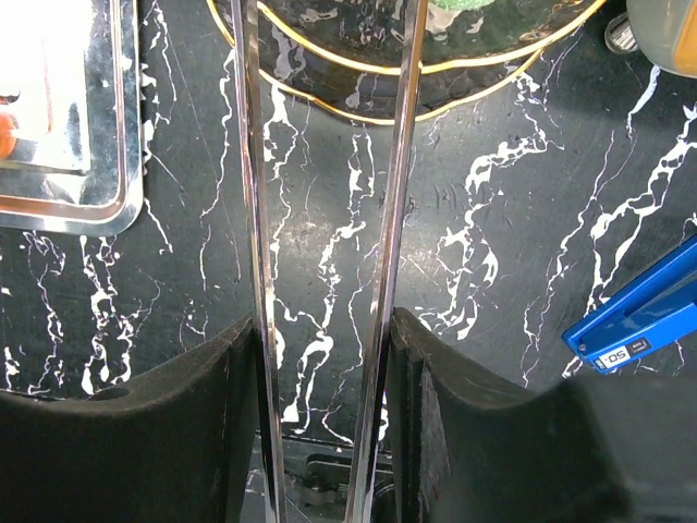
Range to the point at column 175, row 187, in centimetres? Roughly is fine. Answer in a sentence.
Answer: Relative to the camera, the point at column 175, row 187 sits at a depth of 31 cm.
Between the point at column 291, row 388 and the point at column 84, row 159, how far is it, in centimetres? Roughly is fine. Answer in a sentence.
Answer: Between the point at column 84, row 159 and the point at column 291, row 388, the distance is 24 cm.
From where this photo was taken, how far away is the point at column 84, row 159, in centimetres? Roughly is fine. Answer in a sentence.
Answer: From the lens, the point at column 84, row 159 is about 31 cm away.
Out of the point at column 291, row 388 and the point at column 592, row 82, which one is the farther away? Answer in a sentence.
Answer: From the camera's viewpoint, the farther of the point at column 291, row 388 and the point at column 592, row 82 is the point at column 291, row 388.
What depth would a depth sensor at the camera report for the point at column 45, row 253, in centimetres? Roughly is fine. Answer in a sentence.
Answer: The camera's distance to the point at column 45, row 253 comes out to 33 cm.
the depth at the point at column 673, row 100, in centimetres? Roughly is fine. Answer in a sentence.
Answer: The point at column 673, row 100 appears at a camera distance of 30 cm.
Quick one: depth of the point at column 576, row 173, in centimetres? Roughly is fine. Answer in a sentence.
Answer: The camera sees the point at column 576, row 173 at a depth of 31 cm.
